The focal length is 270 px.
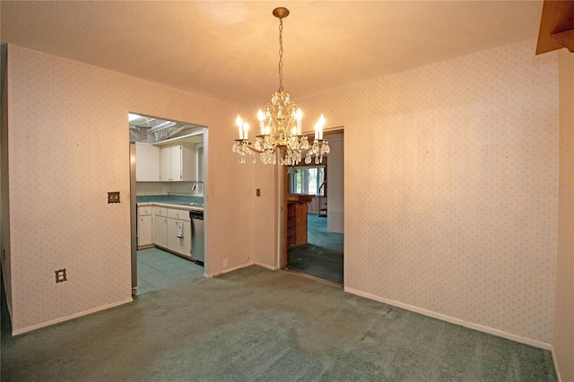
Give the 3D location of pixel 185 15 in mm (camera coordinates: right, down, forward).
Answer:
(-688, -1186, 1858)

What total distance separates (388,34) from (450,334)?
99.2 inches

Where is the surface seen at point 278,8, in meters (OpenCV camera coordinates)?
(-0.06, -1.18, 1.78)

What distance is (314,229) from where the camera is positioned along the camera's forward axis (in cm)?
780

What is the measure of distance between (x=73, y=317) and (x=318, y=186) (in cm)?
954

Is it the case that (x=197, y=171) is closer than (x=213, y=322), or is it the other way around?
(x=213, y=322)

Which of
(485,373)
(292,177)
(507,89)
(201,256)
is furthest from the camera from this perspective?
(292,177)

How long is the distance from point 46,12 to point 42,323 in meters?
2.52

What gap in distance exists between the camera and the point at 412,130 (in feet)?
9.07

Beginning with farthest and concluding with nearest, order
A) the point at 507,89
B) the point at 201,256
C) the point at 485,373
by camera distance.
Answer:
1. the point at 201,256
2. the point at 507,89
3. the point at 485,373

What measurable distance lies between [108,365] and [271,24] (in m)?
2.69

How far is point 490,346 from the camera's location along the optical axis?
217 centimetres

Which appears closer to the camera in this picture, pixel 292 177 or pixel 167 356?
pixel 167 356

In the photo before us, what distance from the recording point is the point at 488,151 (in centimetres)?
235

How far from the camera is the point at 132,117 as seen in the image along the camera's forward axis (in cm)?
488

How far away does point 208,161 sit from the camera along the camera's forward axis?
3758 millimetres

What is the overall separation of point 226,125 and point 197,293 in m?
2.28

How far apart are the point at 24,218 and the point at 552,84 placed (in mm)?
4414

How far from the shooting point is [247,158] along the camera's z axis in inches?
171

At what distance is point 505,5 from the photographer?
1763 mm

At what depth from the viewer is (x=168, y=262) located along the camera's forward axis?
14.7ft

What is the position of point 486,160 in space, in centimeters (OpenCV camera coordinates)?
(171, -27, 236)
